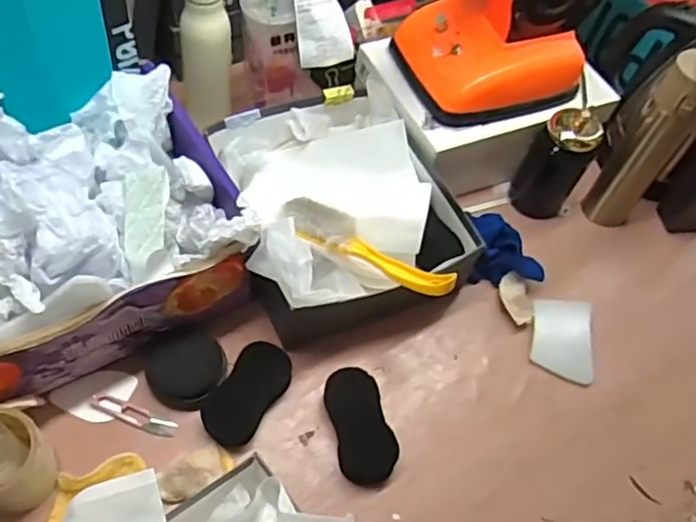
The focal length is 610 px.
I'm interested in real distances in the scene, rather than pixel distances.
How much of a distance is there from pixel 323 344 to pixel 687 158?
1.769 ft

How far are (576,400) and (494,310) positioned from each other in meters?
0.147

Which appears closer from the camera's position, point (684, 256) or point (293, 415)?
point (293, 415)

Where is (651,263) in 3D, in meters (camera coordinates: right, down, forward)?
(0.426, 0.011, 0.932)

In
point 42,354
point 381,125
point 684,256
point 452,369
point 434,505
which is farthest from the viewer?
point 684,256

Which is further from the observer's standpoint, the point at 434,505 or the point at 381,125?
the point at 381,125

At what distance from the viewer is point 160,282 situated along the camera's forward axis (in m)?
0.620

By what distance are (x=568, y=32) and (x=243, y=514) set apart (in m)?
0.697

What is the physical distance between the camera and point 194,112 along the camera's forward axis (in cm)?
87.9

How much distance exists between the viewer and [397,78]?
0.889 metres

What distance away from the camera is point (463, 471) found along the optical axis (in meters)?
0.694

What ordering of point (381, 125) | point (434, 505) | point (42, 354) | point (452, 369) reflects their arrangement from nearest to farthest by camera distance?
point (42, 354) < point (434, 505) < point (452, 369) < point (381, 125)

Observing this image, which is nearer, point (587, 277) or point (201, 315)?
point (201, 315)

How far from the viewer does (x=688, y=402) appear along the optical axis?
0.778 metres

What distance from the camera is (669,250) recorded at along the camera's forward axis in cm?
94.0

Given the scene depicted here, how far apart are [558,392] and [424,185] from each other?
30.5 centimetres

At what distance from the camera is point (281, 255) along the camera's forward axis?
2.162 feet

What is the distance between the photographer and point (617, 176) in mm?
880

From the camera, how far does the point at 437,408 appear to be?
2.384ft

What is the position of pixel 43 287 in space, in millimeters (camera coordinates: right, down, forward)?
(-302, 27, 579)

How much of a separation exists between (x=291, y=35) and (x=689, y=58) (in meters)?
0.465

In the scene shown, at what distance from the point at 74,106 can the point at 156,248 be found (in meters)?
0.226

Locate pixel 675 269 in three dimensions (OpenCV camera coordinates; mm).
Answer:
(460, 21, 935)
